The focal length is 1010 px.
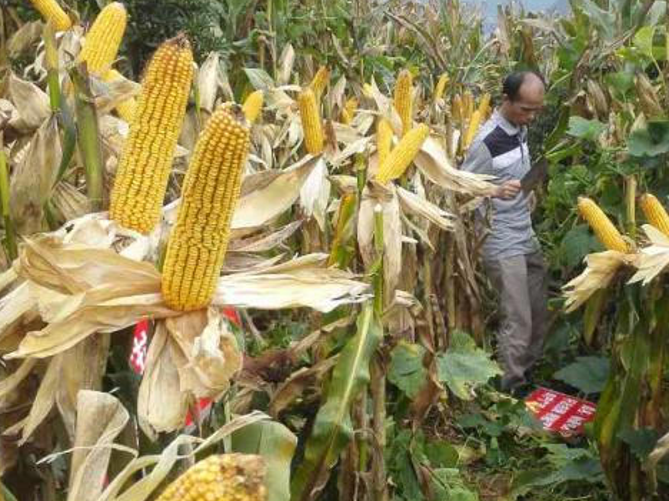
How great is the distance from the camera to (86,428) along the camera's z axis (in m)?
1.29

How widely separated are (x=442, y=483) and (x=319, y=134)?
1357mm

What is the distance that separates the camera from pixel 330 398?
7.72 ft

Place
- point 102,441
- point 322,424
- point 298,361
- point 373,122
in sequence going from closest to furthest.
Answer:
point 102,441 < point 322,424 < point 298,361 < point 373,122

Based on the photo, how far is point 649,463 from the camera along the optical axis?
3052 mm

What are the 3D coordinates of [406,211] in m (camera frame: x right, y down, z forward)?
(0.25, -0.13, 3.40)

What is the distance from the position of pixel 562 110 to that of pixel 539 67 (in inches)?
69.5

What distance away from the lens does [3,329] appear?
1.60 metres

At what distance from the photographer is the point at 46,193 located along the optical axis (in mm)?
1955

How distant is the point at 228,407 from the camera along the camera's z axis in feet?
6.11

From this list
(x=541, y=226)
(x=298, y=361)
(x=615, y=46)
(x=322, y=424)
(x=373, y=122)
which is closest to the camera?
(x=322, y=424)

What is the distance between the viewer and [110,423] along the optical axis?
1.28 meters

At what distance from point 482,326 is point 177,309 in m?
4.31

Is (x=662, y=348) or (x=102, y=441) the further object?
(x=662, y=348)

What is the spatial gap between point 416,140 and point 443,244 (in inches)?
90.4

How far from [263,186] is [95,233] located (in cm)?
34

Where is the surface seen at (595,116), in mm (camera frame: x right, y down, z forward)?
(1498, -773, 5710)

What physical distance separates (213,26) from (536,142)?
2383mm

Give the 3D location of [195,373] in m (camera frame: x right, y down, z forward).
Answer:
(-0.19, 0.17, 1.42)

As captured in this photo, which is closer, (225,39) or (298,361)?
(298,361)

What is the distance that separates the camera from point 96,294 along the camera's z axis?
4.81ft

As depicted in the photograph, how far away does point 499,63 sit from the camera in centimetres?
1047

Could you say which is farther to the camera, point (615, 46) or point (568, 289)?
point (615, 46)
